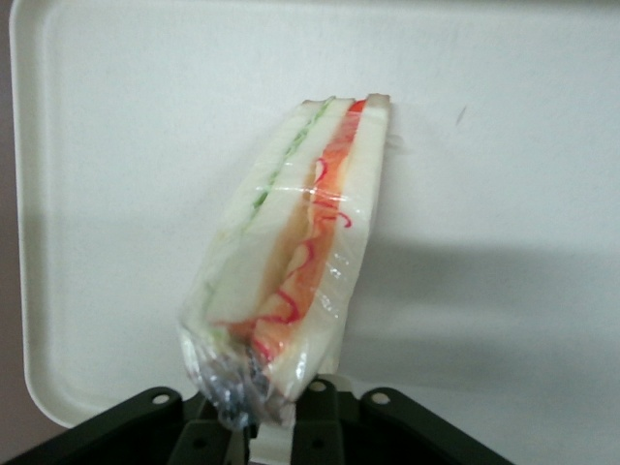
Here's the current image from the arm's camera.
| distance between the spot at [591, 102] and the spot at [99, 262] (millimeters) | 280 |
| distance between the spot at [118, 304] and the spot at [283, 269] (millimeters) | 161 |
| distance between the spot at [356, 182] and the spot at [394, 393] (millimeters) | 73 |
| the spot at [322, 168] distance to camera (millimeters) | 142 |
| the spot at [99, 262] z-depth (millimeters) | 226 |
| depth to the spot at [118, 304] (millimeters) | 229 |
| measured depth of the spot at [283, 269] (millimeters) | 115 |
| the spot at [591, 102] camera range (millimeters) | 181 |
